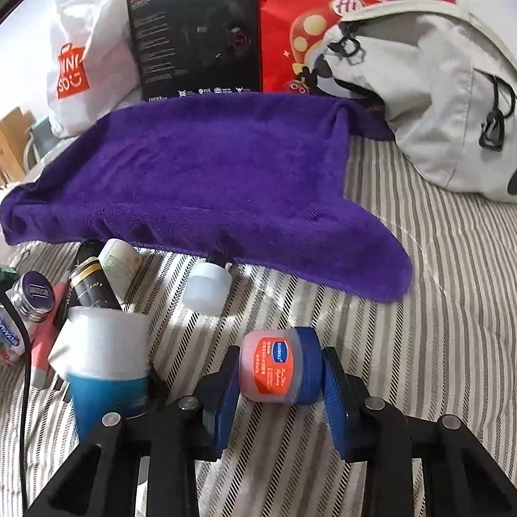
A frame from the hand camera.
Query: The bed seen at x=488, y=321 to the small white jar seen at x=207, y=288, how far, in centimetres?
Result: They're about 17.8 cm apart.
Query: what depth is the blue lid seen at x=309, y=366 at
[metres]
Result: Roughly 0.103 m from the viewpoint.
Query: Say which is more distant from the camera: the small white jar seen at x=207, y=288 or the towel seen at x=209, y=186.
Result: It's the towel.
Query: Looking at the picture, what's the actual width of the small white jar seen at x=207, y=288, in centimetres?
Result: Close to 2.3 cm.
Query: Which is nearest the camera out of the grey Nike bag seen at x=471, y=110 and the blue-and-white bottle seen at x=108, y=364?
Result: Pretty sure it's the blue-and-white bottle.
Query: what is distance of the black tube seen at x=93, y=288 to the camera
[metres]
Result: It's about 0.108 m away.
